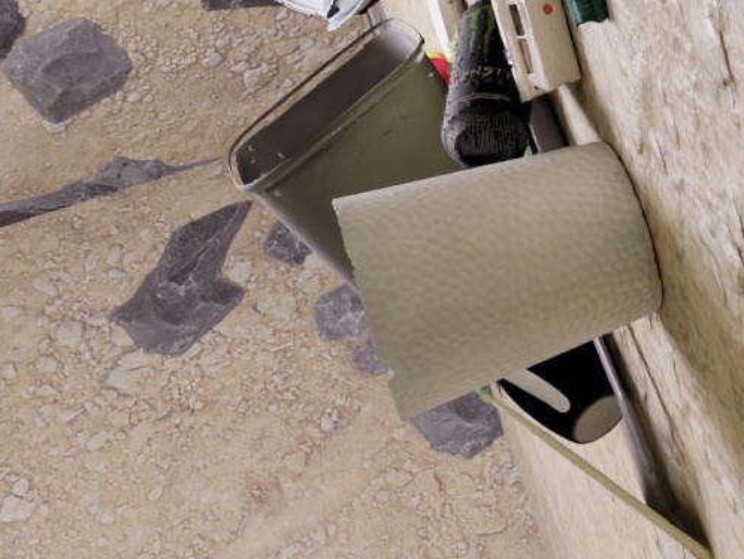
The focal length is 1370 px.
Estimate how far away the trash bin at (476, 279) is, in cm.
79.3
